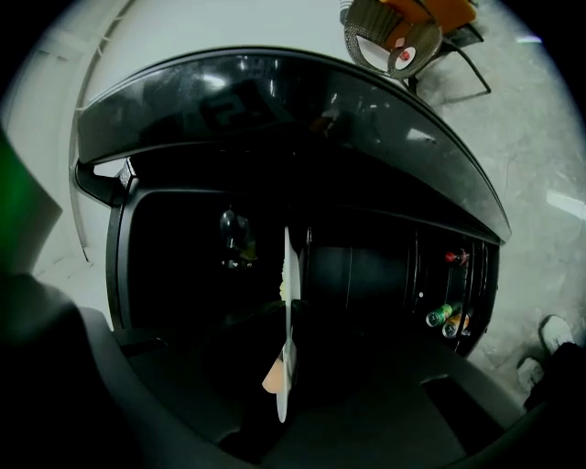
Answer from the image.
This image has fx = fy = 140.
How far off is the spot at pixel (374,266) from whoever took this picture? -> 42.1 cm
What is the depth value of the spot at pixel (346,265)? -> 40.6 cm
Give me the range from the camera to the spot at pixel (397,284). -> 42.6 cm
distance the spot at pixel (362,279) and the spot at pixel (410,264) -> 21.5 cm
